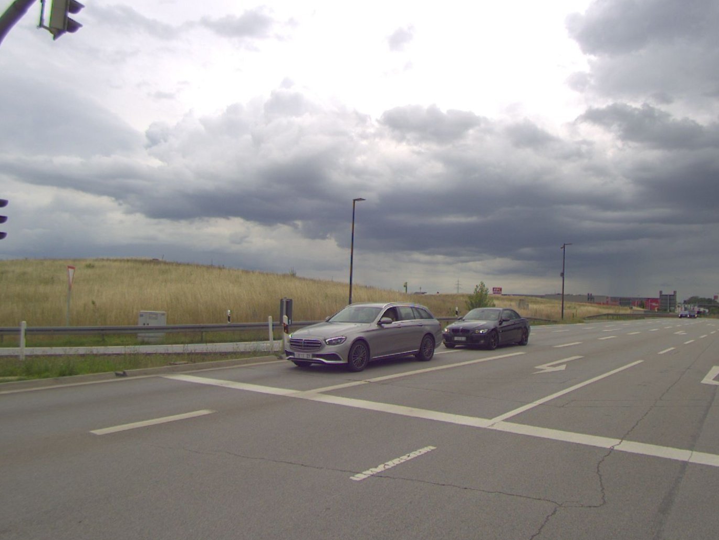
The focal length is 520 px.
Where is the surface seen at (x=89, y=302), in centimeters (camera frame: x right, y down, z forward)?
(-1468, 169, 2775)

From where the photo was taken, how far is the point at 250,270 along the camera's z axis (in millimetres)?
48903

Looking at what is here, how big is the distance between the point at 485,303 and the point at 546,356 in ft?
90.2

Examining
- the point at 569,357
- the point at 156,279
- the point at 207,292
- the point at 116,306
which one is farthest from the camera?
the point at 156,279

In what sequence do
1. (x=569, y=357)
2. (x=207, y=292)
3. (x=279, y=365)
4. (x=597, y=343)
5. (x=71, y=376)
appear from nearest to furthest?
(x=71, y=376)
(x=279, y=365)
(x=569, y=357)
(x=597, y=343)
(x=207, y=292)

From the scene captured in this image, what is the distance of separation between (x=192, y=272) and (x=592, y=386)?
38885 millimetres

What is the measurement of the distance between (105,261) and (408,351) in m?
46.4

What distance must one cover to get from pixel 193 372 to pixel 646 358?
36.9 feet

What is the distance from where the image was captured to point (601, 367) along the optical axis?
37.7 feet

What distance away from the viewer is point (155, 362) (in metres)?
11.1

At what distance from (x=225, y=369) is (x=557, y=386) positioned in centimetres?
644

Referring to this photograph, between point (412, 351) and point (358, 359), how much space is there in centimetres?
336

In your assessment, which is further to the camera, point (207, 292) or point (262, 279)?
point (262, 279)

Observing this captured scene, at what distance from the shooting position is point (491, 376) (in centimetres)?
996

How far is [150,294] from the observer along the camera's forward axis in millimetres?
29130

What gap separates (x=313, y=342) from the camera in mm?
11074

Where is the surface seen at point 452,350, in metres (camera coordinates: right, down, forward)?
(2.67, 2.24, 14.91)

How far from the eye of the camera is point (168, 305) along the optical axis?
28.0 metres

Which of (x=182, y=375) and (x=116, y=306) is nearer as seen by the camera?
(x=182, y=375)

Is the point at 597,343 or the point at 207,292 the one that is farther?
the point at 207,292

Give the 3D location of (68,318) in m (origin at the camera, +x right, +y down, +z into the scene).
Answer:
(-14.28, 2.29, 25.01)

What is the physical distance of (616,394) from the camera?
27.7 ft

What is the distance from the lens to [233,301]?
29.1 meters
